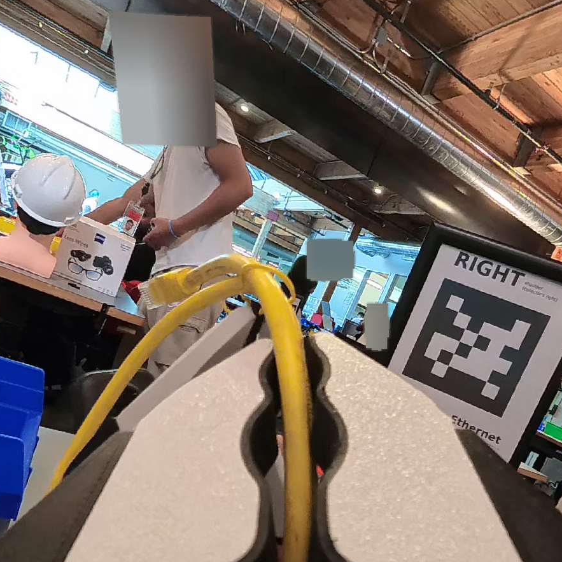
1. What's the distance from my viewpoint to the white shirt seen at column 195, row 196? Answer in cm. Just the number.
196.8
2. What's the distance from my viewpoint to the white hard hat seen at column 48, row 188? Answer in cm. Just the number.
165.4
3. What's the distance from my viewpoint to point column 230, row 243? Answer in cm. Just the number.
209.8
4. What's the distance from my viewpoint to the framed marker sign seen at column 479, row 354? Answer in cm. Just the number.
70.4
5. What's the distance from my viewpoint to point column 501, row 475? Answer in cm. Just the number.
7.8
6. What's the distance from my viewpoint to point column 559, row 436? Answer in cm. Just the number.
364.8
